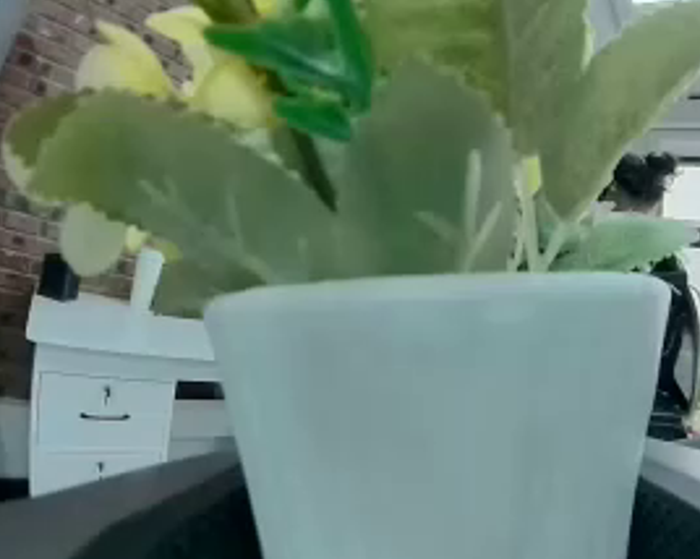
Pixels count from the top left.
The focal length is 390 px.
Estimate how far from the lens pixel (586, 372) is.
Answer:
5.6 centimetres
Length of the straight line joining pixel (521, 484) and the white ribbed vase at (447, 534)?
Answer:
1.6 centimetres
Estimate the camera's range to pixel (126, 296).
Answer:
139.8 centimetres
